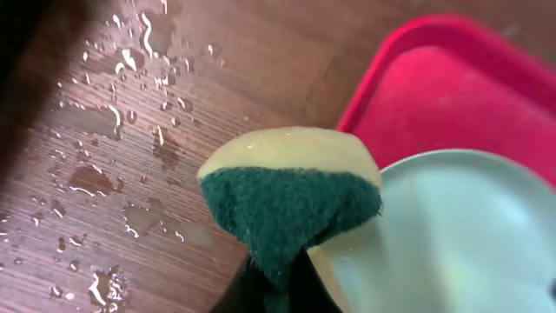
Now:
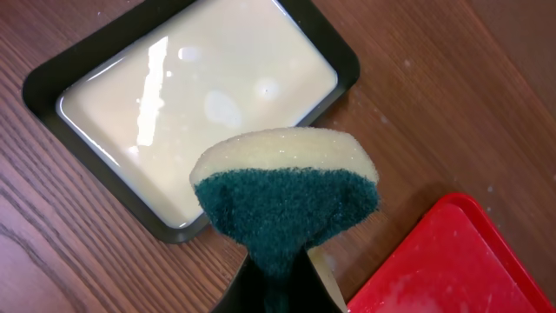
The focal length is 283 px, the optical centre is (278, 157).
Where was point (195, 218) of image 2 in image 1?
out of view
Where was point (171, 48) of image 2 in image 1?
out of view
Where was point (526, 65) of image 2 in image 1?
out of view
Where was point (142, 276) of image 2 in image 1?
out of view
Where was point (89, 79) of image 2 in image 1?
out of view
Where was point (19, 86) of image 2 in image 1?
out of view
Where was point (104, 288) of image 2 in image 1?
out of view
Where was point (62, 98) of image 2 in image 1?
out of view
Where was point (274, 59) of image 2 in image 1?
out of view
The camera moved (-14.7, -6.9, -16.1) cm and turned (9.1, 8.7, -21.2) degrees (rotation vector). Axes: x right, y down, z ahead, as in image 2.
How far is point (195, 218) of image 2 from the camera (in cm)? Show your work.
Same point in image 1: out of view, so can't triangulate
Depth: about 27.8 cm
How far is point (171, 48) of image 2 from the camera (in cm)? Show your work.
Same point in image 1: out of view, so can't triangulate
Depth: about 29.0 cm
